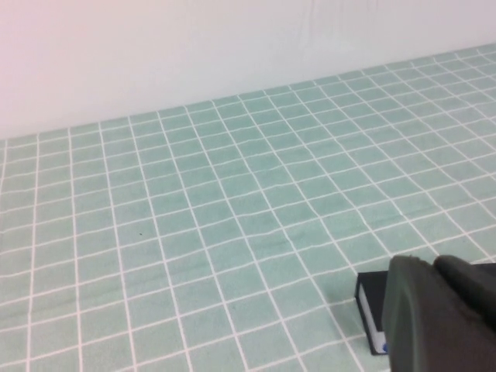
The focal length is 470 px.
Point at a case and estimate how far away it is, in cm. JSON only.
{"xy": [370, 299], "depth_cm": 42.6}
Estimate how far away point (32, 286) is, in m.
0.514
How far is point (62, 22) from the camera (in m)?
0.669
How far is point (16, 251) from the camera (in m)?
0.559
